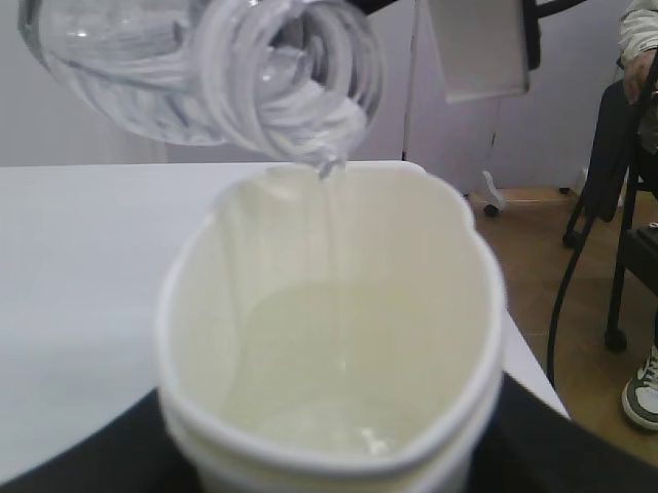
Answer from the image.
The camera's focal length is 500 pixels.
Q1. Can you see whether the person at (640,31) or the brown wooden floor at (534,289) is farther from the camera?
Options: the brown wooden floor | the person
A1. the brown wooden floor

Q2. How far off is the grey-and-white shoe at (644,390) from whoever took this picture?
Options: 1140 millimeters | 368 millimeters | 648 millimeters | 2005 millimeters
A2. 1140 millimeters

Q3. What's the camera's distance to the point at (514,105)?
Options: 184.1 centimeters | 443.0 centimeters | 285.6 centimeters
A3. 184.1 centimeters

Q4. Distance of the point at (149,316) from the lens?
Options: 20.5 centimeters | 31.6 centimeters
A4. 31.6 centimeters

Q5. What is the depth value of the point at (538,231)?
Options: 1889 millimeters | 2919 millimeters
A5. 1889 millimeters

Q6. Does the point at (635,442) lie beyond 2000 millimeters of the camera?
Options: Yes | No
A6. No

